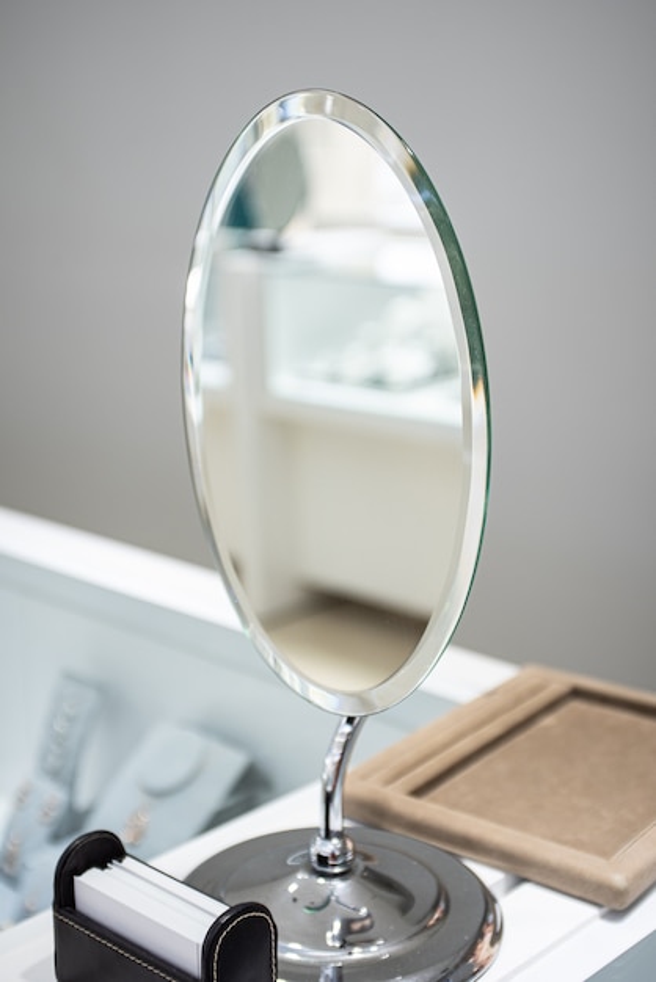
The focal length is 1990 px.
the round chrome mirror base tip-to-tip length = 141 mm
